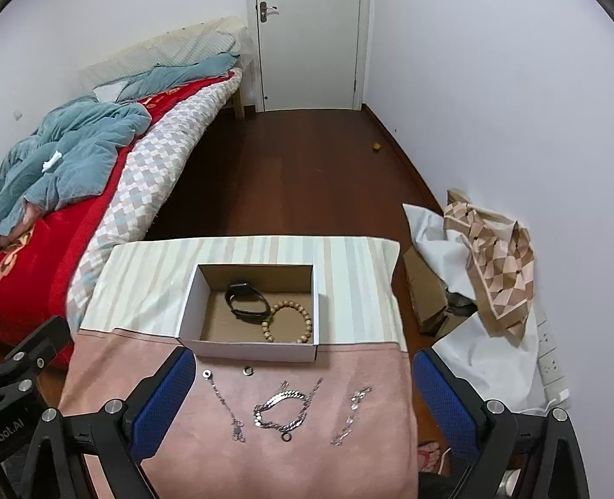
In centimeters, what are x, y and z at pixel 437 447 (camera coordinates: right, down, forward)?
(38.7, 56.2, 54.5)

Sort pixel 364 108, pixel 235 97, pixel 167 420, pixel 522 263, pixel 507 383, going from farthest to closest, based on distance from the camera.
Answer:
1. pixel 364 108
2. pixel 235 97
3. pixel 522 263
4. pixel 507 383
5. pixel 167 420

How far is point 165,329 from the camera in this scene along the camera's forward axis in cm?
37.2

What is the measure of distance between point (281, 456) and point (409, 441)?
175mm

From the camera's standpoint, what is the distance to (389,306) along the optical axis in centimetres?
40.9

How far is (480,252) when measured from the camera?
2.428ft

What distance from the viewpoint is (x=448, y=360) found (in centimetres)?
63.6

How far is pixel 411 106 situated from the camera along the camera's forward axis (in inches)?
50.82

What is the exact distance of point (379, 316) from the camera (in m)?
0.396

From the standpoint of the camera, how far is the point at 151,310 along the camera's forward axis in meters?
0.387

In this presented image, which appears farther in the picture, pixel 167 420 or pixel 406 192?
pixel 406 192

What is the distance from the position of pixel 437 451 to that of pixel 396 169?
1.459 m

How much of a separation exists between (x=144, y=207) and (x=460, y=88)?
119.0 centimetres

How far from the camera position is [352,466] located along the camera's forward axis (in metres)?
0.249

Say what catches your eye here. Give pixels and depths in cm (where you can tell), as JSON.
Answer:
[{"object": "thick chain", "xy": [282, 410]}, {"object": "pink cloth", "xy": [262, 468], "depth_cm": 24.6}, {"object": "box", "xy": [258, 351], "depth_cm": 31.4}, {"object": "black watch", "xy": [247, 305], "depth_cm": 40.5}]

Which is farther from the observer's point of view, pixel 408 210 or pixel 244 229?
pixel 244 229

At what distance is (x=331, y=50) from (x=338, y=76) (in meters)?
0.251

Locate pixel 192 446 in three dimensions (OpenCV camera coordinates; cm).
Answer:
(-15.4, 25.8, 25.8)
